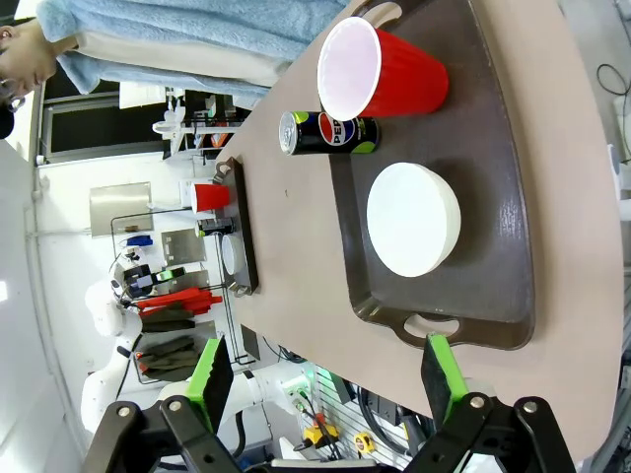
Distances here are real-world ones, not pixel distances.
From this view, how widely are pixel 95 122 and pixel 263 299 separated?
14.147ft

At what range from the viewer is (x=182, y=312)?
4.04 metres

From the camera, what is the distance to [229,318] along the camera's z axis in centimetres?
454.7

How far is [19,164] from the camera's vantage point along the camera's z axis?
294.1cm

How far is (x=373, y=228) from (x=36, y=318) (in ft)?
13.96

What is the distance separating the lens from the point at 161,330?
12.864 feet

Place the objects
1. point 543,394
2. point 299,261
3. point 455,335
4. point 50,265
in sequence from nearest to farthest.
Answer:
point 543,394 → point 455,335 → point 299,261 → point 50,265

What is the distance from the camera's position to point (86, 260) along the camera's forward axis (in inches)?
143.45

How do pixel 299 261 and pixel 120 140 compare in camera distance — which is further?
pixel 120 140

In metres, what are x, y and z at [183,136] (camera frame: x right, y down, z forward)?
(-1.380, -1.090, 3.323)

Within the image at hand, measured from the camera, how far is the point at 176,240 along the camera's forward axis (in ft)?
13.85

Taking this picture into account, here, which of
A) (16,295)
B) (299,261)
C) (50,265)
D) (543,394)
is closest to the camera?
(543,394)

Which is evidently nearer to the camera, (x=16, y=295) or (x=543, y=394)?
(x=543, y=394)

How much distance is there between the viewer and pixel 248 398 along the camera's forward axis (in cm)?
101.7

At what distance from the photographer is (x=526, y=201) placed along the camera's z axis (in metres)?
0.28

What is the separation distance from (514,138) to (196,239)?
4431 mm

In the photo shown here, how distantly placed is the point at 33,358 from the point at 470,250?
4.11 meters

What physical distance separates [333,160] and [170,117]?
2.97 meters

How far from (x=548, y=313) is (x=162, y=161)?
4621mm

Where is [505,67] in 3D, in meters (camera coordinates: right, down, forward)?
(0.166, -0.160, 0.265)

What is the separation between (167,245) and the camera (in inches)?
163.48

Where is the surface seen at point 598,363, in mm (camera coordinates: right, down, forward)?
(233, 99, 223)
